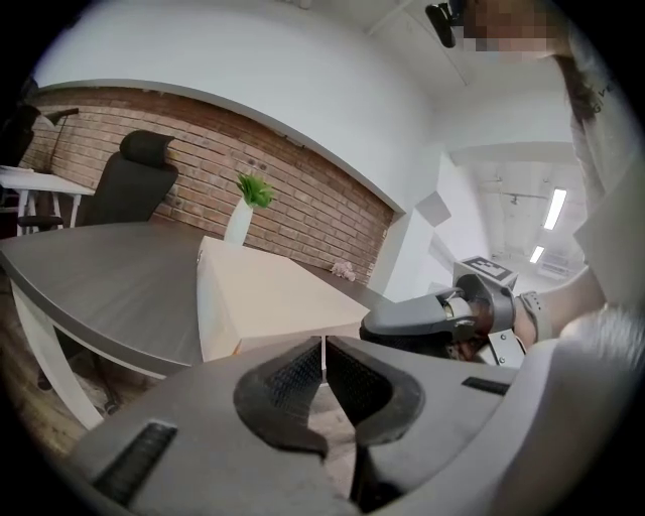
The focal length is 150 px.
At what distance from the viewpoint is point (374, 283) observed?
1.25 m

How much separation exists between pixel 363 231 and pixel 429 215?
0.67 m

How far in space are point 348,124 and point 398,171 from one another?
0.54m

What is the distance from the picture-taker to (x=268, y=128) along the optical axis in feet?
2.35

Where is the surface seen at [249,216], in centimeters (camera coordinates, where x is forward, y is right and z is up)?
(51.7, -27.3, 15.6)

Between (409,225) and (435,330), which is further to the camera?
(409,225)

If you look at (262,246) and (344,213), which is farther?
(344,213)

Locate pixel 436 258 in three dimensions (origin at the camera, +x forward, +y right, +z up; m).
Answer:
(1.790, 1.533, 0.001)

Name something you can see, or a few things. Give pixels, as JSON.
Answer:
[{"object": "board", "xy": [273, 297]}]

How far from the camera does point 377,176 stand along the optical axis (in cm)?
96.8

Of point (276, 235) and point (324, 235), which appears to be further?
point (324, 235)

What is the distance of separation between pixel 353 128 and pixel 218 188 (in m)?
0.91

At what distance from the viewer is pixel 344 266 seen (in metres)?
1.03

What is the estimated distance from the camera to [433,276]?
1880 millimetres

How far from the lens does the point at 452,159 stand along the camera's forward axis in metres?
1.04

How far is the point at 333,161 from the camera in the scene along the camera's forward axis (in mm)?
879

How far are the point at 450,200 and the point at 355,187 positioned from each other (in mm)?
922

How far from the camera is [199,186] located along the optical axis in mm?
641
